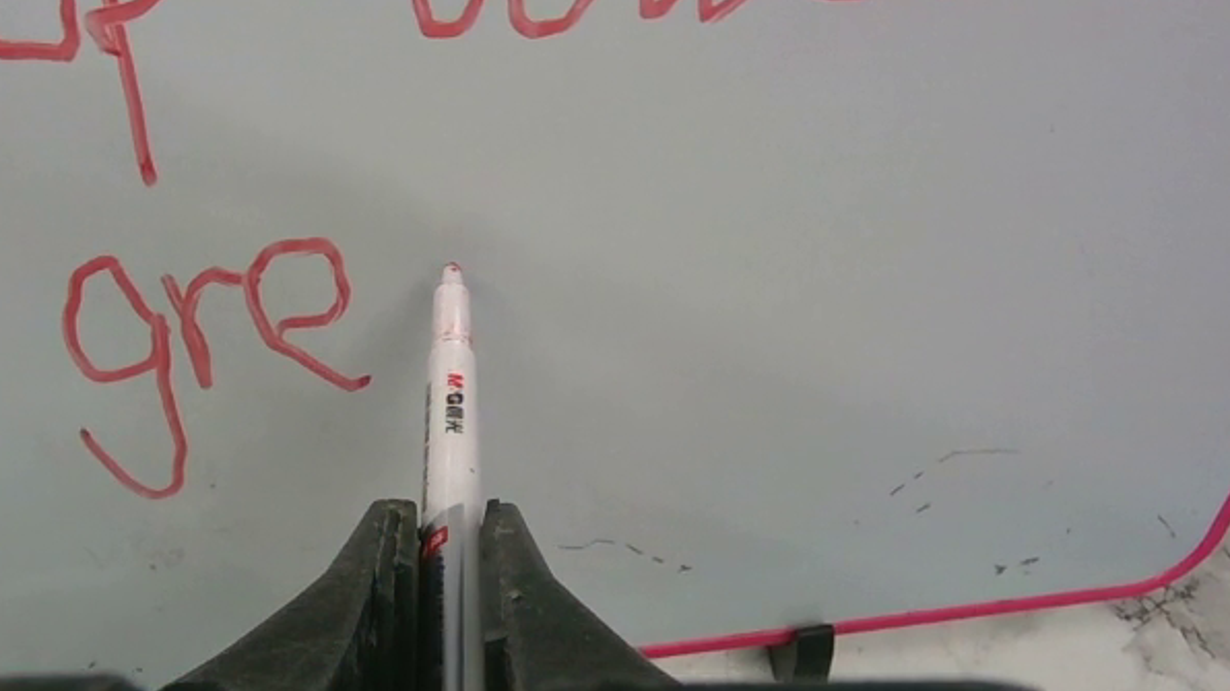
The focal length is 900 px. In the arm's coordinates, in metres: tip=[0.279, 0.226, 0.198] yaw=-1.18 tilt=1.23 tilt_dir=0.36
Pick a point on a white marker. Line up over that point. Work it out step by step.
White marker: at (448, 405)
Going straight down, the gripper lands at: (444, 639)
Offset right in the picture ≈ -0.001 m
Offset up in the picture ≈ 0.024 m
Picture right, in the arm's axes = (cos(yaw), sin(yaw)) = (cos(-1.18), sin(-1.18)) = (0.381, -0.925)
Picture up, in the arm's axes = (-sin(yaw), cos(yaw)) = (0.925, 0.381)
Move = offset right × picture right + offset up × picture up = -0.001 × (0.381, -0.925) + 0.024 × (0.925, 0.381) = (0.022, 0.010) m
Goal = tip + move = (0.279, 0.226) + (0.022, 0.010) = (0.301, 0.236) m
Distance to move = √(0.022² + 0.010²) = 0.024 m
Lined up to begin with (within 0.02 m)? 0.024 ≥ 0.02, so no
